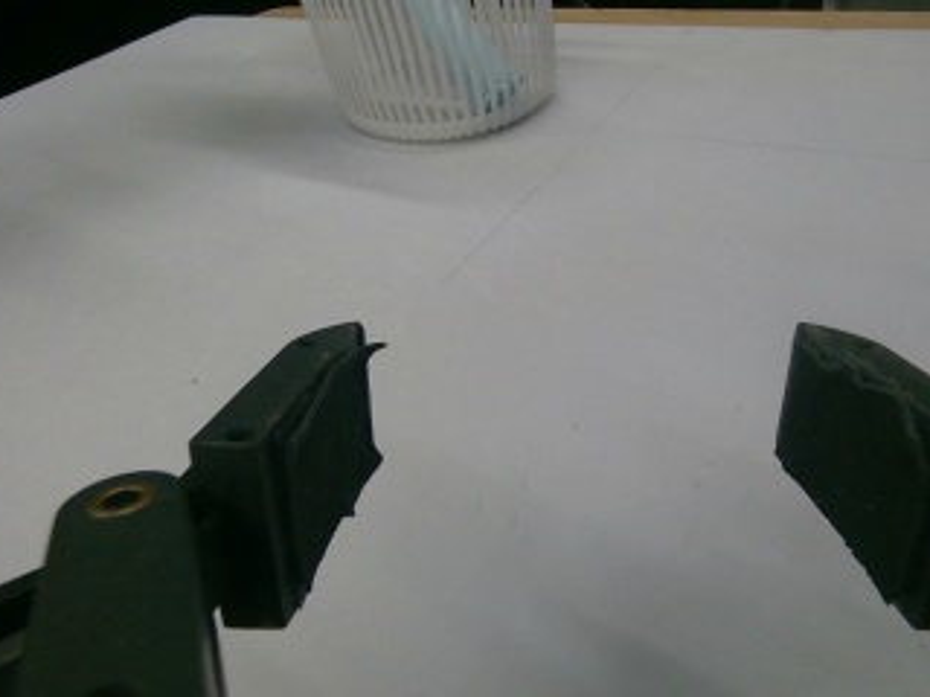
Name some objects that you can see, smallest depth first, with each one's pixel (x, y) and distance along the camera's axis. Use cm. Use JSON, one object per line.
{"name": "white plastic basket", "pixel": [396, 68], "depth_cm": 29.7}
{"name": "light blue item", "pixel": [489, 82], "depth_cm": 30.6}

